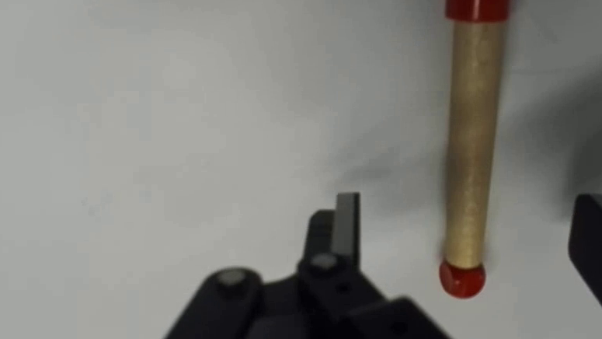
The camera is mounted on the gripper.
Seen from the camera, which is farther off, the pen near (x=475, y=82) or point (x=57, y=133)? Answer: point (x=57, y=133)
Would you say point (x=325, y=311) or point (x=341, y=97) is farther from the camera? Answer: point (x=341, y=97)
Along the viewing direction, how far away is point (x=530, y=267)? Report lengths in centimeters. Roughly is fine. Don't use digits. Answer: eighteen centimetres
